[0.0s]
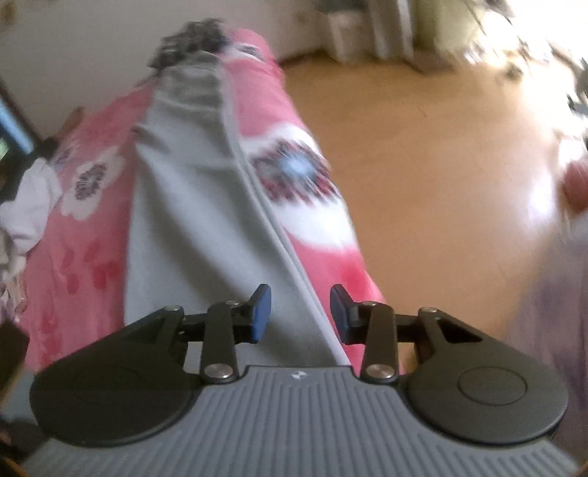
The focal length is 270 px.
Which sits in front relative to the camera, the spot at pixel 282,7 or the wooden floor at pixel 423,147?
the wooden floor at pixel 423,147
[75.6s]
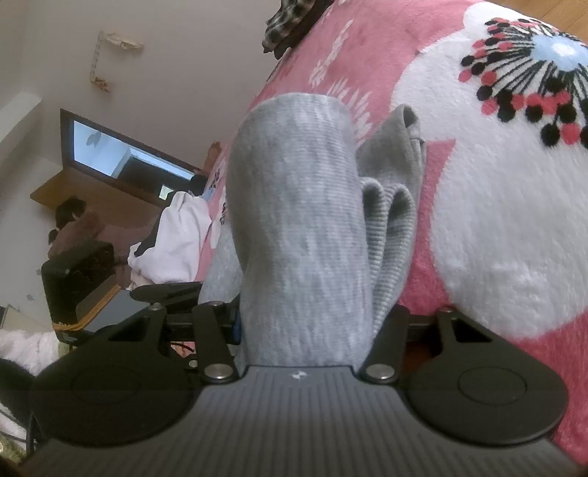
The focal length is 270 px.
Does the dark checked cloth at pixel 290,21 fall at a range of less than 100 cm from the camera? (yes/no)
yes
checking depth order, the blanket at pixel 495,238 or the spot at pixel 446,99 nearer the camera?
the blanket at pixel 495,238
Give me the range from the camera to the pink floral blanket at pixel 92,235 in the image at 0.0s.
40.0 cm
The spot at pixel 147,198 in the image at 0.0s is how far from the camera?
35.8 cm
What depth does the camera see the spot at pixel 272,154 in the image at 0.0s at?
36.5 cm
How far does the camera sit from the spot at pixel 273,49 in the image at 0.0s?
155.4 cm
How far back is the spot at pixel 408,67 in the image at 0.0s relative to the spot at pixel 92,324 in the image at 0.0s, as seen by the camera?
103.5 cm
